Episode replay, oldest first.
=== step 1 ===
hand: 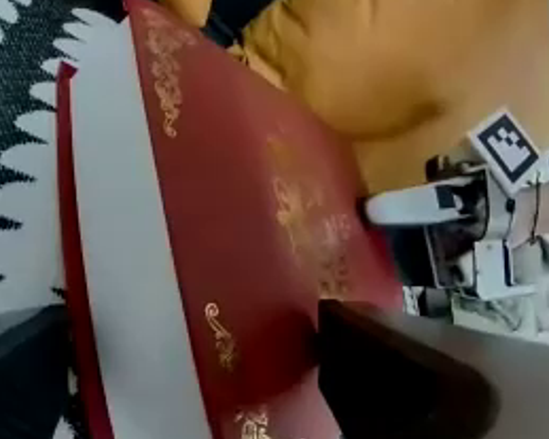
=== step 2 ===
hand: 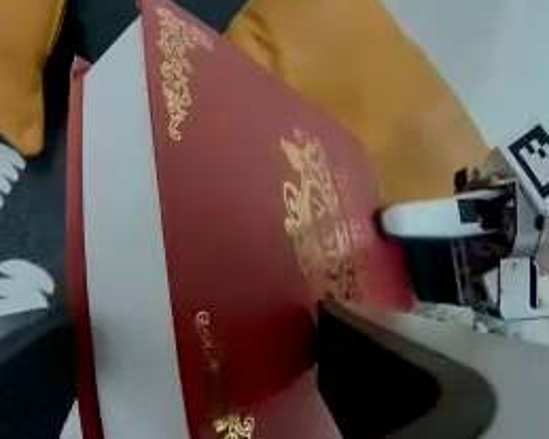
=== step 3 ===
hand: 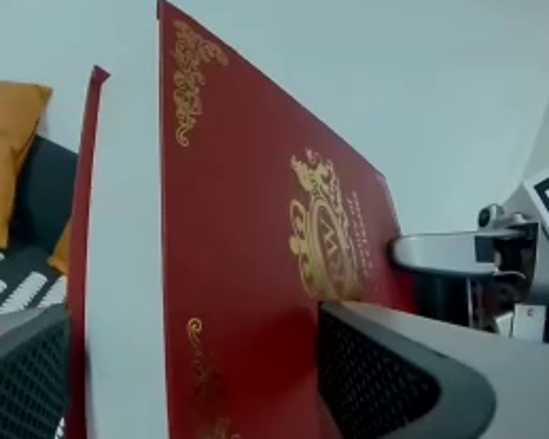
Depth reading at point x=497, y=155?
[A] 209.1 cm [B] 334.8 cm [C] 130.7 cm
C

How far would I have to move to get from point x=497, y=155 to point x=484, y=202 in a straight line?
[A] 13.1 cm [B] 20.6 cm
B

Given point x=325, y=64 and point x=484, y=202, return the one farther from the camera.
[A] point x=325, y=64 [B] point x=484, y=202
B

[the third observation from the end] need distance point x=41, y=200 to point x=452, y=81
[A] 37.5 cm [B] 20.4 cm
A

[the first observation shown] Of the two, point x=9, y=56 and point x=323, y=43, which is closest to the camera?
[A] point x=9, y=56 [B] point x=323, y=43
A

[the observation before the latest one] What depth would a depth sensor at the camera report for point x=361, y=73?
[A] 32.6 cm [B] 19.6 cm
A

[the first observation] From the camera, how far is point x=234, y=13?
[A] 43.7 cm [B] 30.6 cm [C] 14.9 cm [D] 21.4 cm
B

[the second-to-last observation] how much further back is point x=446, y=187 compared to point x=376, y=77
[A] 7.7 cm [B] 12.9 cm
B

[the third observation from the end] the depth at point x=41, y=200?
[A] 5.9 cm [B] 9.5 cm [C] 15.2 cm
B

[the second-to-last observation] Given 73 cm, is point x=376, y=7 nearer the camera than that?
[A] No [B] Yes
B

